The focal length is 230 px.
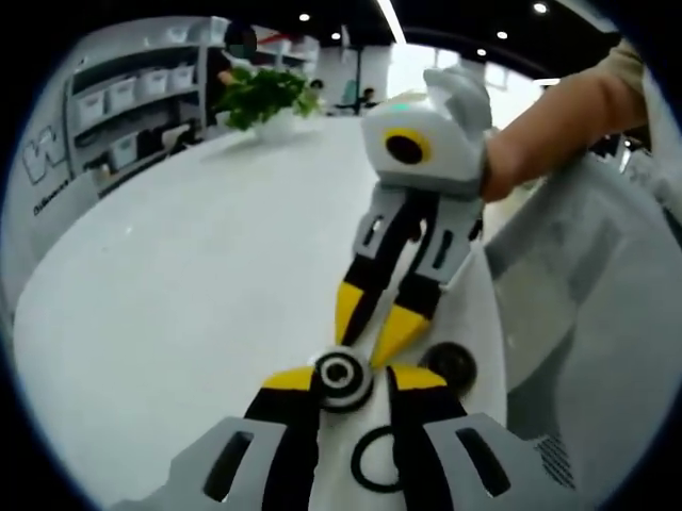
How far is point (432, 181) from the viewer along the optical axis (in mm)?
131

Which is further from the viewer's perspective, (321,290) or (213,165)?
(213,165)

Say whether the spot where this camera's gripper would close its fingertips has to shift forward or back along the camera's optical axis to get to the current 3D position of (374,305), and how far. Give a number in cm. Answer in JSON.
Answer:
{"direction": "forward", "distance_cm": 4.9}

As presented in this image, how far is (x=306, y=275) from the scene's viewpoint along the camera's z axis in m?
0.21

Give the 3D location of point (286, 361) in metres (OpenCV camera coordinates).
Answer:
(-0.044, 0.072, 0.146)

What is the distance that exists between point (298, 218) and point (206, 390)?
230 millimetres

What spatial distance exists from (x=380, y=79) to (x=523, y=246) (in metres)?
4.72

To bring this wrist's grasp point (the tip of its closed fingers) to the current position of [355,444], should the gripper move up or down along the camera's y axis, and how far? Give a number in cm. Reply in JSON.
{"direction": "down", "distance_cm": 5.3}

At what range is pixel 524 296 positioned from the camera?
198 mm

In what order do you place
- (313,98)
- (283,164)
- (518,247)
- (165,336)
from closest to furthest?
(165,336) < (518,247) < (283,164) < (313,98)

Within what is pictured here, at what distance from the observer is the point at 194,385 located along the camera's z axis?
0.12 meters

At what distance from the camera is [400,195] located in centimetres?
15.9

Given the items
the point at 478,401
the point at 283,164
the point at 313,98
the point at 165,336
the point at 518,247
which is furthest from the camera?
the point at 313,98

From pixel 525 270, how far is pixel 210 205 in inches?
18.52

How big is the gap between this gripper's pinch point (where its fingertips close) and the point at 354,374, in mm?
13

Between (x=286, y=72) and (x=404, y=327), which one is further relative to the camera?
(x=286, y=72)

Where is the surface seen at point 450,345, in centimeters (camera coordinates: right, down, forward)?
(7.0, 5.8, 13.8)

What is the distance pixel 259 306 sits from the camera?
182 millimetres

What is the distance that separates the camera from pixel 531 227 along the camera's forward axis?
0.21m

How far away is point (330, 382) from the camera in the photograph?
0.12 meters

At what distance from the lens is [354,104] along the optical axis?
5.347 ft

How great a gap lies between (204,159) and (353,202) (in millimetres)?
614

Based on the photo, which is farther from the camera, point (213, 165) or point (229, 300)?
point (213, 165)

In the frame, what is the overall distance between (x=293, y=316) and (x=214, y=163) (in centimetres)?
59.6

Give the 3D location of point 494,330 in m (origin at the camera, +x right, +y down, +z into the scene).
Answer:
(0.133, 0.063, 0.168)

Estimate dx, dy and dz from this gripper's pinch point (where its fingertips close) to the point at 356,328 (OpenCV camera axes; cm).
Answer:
(0.2, -1.1, 4.0)

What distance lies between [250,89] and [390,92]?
4184 mm
